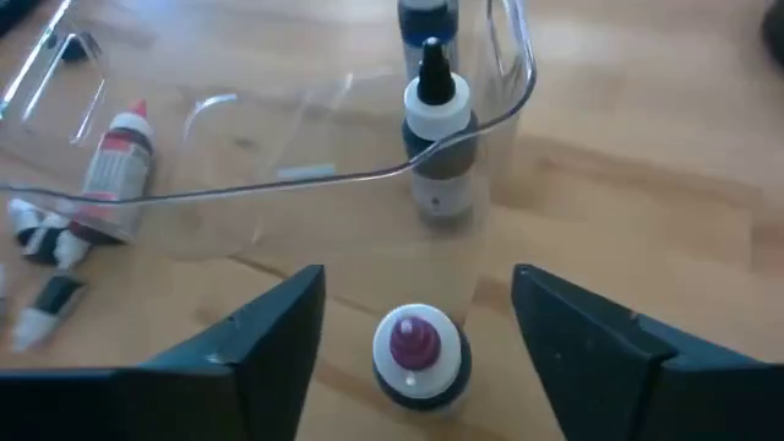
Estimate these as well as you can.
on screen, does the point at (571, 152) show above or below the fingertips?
The point at (571, 152) appears above the fingertips in the image.

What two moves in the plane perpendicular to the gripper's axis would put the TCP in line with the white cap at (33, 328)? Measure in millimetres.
The sideways and vertical offset from the gripper's axis to the white cap at (33, 328) is 240 mm to the left and 99 mm down.

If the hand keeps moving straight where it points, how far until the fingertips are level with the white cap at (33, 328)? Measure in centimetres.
Still 11.6 cm.

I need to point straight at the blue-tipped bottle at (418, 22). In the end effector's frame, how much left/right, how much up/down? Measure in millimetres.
It's 5 mm to the right and 80 mm up.

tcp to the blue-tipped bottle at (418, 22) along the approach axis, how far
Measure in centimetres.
The blue-tipped bottle at (418, 22): 14.7 cm.

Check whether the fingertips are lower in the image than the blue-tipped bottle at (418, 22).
Yes.

